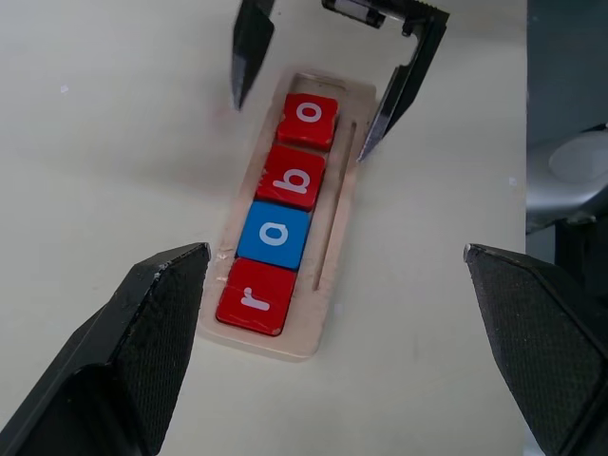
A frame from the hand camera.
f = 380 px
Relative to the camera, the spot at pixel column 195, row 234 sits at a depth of 19.5 centimeters.
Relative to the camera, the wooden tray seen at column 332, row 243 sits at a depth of 19.1 centimeters.
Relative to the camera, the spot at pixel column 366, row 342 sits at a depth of 17.7 centimeters.
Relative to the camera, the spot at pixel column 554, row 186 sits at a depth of 36.1 centimeters.
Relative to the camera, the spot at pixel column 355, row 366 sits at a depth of 17.3 centimeters.
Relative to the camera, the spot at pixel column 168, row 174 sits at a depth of 20.8 centimeters.
